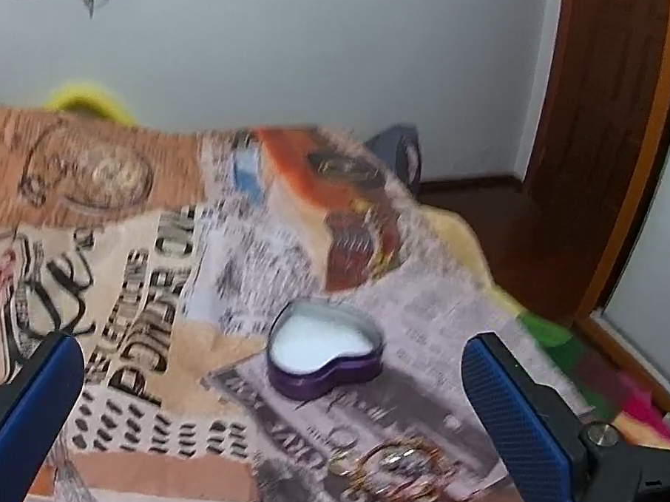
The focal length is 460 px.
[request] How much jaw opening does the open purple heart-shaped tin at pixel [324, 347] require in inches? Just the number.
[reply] 3.9
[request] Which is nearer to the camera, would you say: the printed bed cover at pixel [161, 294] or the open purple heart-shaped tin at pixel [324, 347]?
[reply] open purple heart-shaped tin
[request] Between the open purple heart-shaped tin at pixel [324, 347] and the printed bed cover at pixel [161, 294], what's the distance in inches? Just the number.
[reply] 6.5
